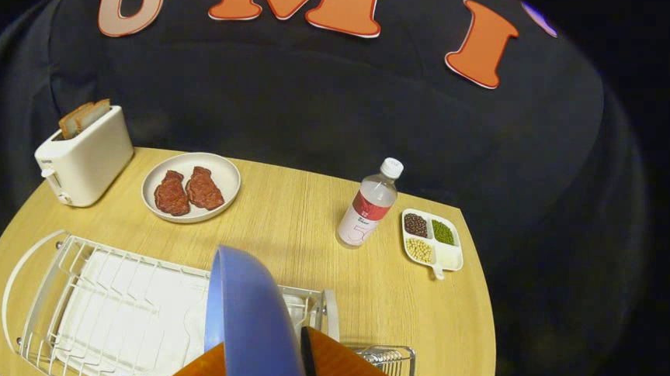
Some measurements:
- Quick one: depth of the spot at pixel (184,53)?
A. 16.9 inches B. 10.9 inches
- A. 16.9 inches
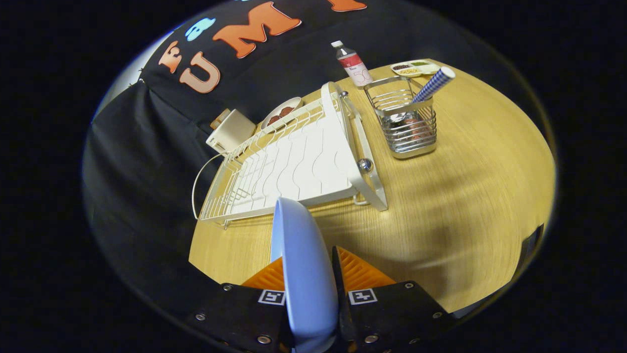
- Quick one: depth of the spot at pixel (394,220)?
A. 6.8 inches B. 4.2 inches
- A. 6.8 inches
